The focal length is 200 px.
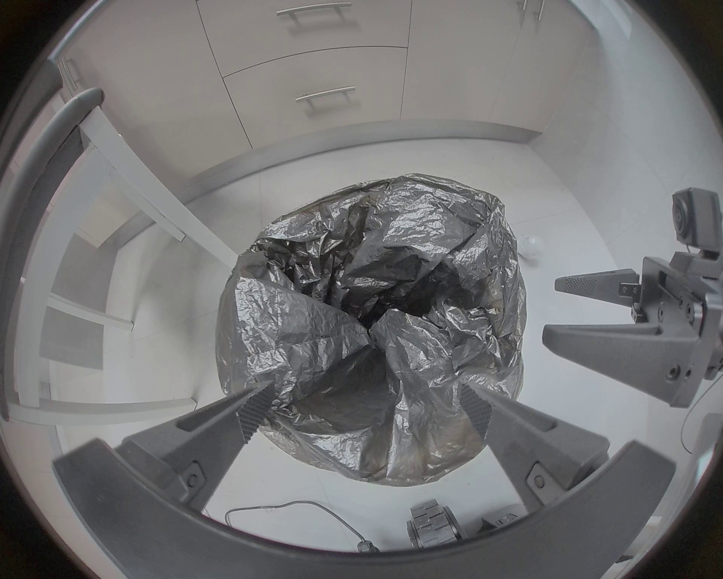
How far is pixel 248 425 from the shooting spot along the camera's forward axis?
0.065 metres

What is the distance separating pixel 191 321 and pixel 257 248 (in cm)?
41.7

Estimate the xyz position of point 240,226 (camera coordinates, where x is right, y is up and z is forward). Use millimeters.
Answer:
(-339, 180, 480)

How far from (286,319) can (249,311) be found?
0.024 meters

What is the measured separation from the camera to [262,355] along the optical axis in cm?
10.6

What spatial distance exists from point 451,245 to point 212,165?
67.6 centimetres

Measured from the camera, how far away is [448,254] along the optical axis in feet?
0.401

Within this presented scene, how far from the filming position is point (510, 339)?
0.126 metres

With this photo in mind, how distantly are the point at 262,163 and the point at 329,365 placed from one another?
2.311 feet

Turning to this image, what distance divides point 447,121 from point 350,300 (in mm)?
786

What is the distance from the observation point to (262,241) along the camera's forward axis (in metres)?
0.161

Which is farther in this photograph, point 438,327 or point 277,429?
point 438,327

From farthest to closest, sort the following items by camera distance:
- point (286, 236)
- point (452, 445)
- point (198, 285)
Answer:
1. point (198, 285)
2. point (286, 236)
3. point (452, 445)

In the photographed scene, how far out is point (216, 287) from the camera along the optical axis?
41.8 centimetres

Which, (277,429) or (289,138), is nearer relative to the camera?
(277,429)

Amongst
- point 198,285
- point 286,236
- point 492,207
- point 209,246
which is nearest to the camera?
point 492,207

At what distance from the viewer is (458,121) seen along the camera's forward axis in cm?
53.8

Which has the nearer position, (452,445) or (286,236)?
(452,445)

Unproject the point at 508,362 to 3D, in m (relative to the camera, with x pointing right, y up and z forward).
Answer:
(0.109, -0.053, 0.118)

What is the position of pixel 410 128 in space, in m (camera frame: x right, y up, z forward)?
(0.176, 0.578, 0.557)

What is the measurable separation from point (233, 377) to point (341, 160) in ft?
2.195

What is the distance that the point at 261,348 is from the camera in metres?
0.107

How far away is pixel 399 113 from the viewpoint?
46.3 centimetres
